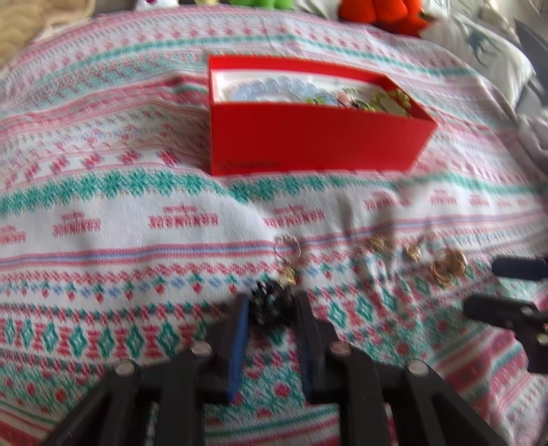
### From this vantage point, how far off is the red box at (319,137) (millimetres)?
161 millimeters

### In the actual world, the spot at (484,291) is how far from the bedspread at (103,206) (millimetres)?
267 millimeters

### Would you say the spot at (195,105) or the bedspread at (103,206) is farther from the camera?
The spot at (195,105)

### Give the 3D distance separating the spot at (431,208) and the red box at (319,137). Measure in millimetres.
114 millimeters

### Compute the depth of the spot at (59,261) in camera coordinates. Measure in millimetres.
109 millimeters

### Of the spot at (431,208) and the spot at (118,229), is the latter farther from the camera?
Nope

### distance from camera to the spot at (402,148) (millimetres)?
184 millimeters

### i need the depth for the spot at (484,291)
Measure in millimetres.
137 millimeters

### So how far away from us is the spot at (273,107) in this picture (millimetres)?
135 millimeters

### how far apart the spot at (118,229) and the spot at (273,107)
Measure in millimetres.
114 millimeters

